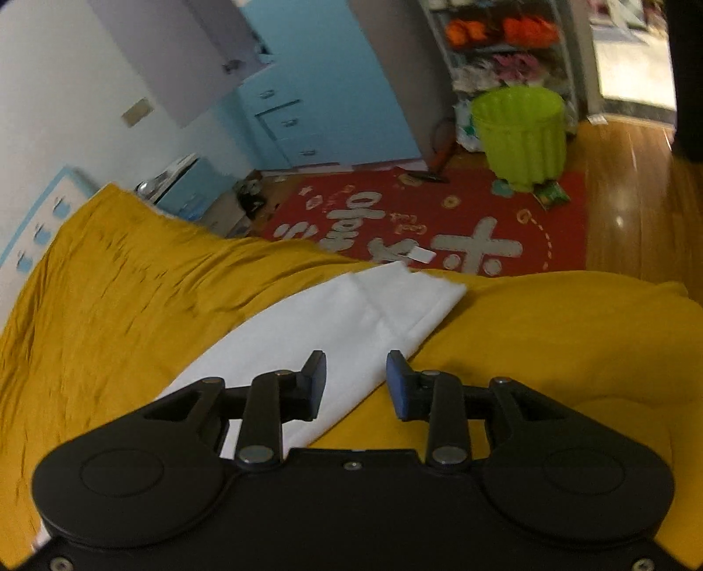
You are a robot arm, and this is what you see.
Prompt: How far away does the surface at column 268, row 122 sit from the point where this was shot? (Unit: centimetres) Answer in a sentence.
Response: Seen from the camera, the surface at column 268, row 122 lies at a depth of 144.3 cm.

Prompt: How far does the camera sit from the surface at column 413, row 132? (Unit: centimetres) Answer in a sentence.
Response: Measured from the camera, the surface at column 413, row 132 is 107.1 cm away.

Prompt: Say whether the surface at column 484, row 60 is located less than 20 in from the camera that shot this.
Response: No

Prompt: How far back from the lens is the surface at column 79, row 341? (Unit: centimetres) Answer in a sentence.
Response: Seen from the camera, the surface at column 79, row 341 lies at a depth of 55.5 cm.

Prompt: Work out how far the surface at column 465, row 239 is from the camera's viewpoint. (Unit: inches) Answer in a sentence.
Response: In camera coordinates, the surface at column 465, row 239 has a depth of 35.9 in.

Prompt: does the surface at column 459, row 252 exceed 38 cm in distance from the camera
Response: Yes

